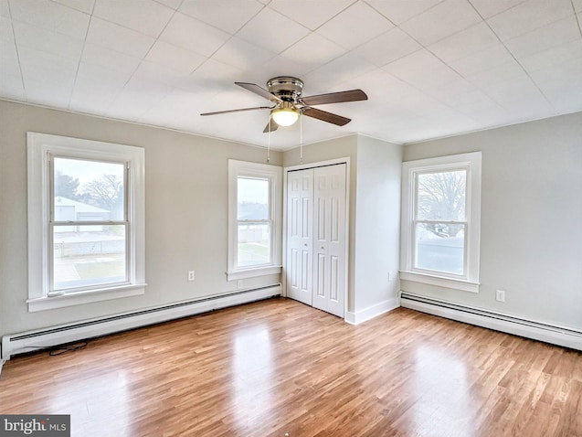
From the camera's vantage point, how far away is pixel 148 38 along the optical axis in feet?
5.70

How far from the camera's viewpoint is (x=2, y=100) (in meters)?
2.71

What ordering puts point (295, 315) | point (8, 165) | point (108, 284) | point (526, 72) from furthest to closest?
1. point (295, 315)
2. point (108, 284)
3. point (8, 165)
4. point (526, 72)

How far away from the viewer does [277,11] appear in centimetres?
148

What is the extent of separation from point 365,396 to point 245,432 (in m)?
0.96

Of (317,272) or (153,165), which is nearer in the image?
(153,165)

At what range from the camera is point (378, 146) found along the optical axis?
4.04 meters

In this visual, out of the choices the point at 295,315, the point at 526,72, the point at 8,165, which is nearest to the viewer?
the point at 526,72

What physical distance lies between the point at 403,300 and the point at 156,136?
4.14m

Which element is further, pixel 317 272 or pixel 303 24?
pixel 317 272

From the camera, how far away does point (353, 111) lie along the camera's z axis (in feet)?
9.65

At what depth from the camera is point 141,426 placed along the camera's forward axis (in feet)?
6.30

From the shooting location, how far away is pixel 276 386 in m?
2.39

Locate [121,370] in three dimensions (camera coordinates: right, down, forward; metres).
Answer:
(-1.50, 1.35, 2.59)

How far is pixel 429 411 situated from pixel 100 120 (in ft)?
13.6

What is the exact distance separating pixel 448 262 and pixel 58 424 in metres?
4.29

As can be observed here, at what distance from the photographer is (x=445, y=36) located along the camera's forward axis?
168 centimetres

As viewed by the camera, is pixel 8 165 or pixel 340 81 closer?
pixel 340 81

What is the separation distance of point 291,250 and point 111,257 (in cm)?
247

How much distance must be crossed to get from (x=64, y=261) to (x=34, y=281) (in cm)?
30

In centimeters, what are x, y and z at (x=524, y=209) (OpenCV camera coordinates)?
(265, -10, 331)

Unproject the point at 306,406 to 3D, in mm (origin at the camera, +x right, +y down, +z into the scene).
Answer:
(114, 1378, 2145)

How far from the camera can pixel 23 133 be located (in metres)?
2.82
